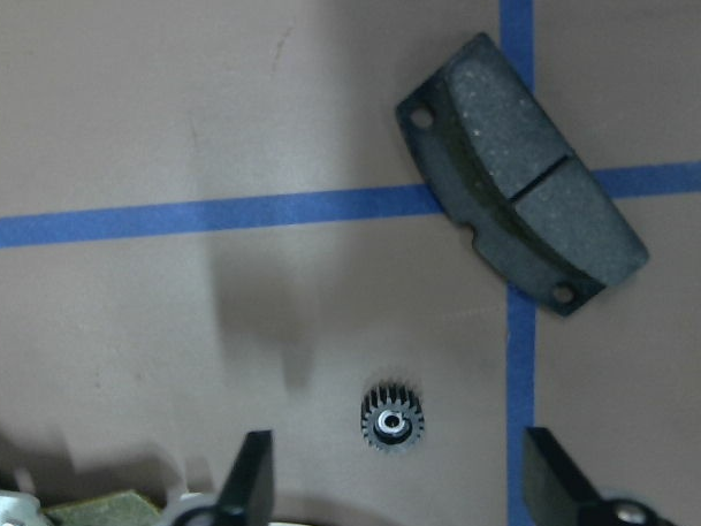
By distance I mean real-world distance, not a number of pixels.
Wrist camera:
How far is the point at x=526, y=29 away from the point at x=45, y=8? 0.142m
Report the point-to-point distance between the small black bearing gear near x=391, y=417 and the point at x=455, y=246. 0.063m
